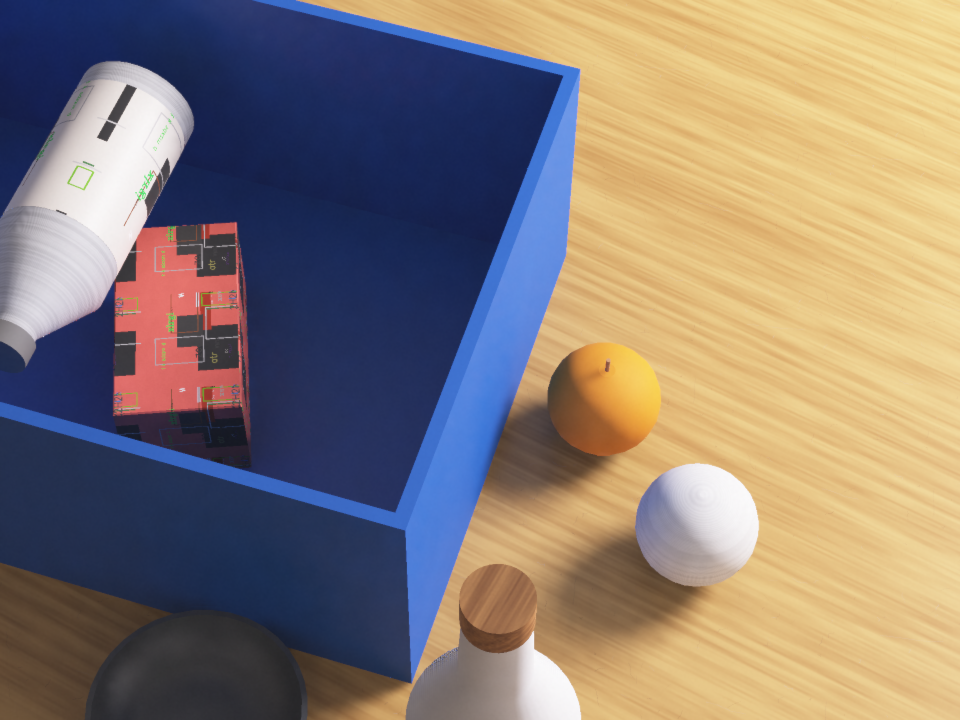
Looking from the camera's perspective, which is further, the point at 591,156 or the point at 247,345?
the point at 591,156

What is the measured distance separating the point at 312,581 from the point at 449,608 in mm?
116

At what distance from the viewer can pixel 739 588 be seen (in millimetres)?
1117

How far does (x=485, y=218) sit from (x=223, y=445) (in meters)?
0.22

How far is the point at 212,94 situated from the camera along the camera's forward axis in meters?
1.21

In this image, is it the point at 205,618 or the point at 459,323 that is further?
the point at 459,323

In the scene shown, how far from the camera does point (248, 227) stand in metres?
1.25

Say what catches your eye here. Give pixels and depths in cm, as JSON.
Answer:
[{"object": "box", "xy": [184, 343], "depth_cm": 112.0}, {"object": "ball", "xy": [696, 525], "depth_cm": 106.8}]

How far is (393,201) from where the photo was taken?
4.067ft

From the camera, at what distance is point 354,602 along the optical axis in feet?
3.35

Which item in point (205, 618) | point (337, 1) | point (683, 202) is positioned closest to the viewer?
point (205, 618)

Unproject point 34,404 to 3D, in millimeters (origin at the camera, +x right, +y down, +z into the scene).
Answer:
(-259, 26, 1175)

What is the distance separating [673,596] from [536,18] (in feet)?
1.43

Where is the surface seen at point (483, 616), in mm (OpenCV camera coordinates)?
(1, 98, 773)

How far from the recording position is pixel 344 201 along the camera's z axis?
125.5 centimetres

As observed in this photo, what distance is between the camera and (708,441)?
1.17m

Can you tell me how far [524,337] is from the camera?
3.804 feet

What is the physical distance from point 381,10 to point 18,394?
369 millimetres
